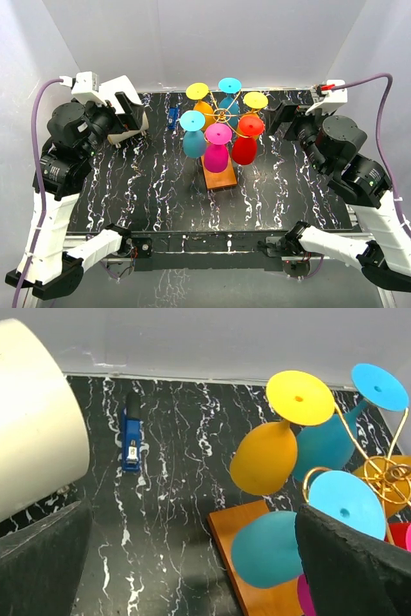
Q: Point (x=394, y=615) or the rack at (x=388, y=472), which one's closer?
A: point (x=394, y=615)
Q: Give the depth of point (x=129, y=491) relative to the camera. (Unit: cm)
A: 60.5 centimeters
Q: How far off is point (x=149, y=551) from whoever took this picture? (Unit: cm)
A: 56.2 centimeters
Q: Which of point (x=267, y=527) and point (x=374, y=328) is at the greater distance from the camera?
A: point (x=374, y=328)
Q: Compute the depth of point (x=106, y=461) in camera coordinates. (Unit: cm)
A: 62.2 centimeters
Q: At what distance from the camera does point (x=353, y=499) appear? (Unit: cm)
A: 29.6 centimeters
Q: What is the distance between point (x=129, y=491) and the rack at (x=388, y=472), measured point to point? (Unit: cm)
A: 41.2 centimeters
